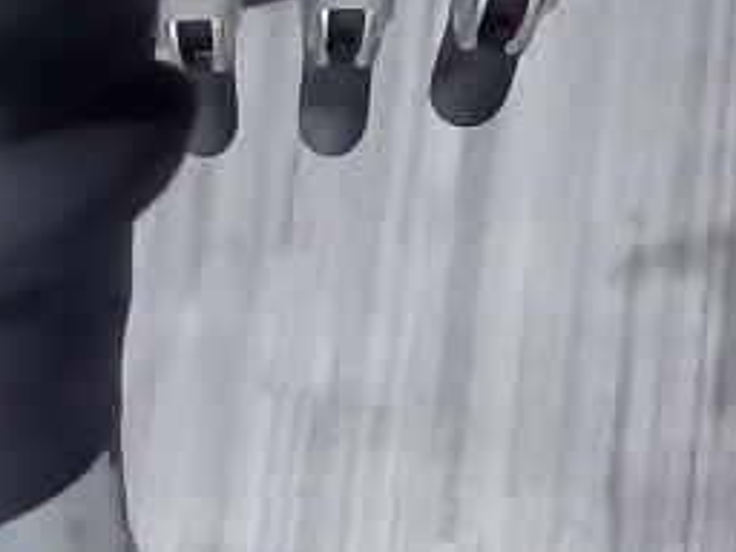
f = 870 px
[request] depth from camera for the point at (214, 56)
Report lengths in millimetres. Format: JSON
[reply] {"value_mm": 143}
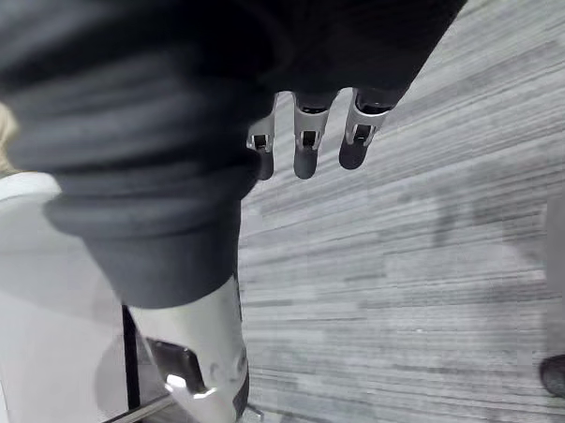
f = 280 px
[request] depth from camera for the point at (452, 243)
Report lengths in millimetres. Format: JSON
[reply] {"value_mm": 536}
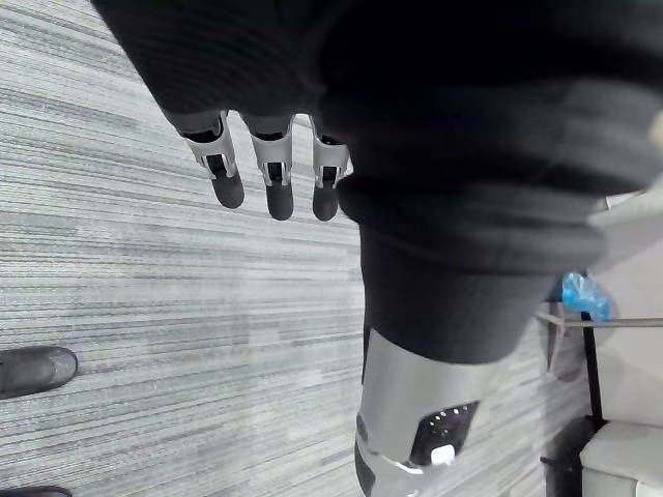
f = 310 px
[request] depth from camera for the point at (176, 118)
Report lengths in millimetres. Format: JSON
[reply] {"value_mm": 97}
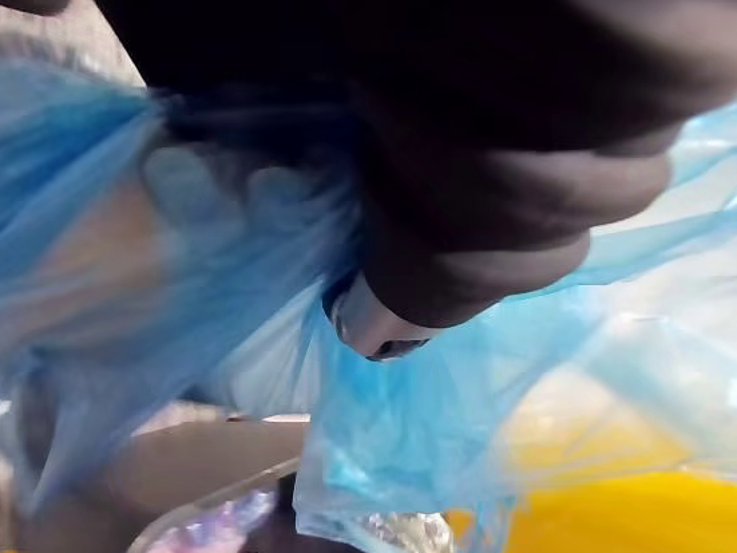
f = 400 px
[request] depth from camera for the point at (126, 421)
Report lengths in millimetres. Format: JSON
[reply] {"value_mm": 131}
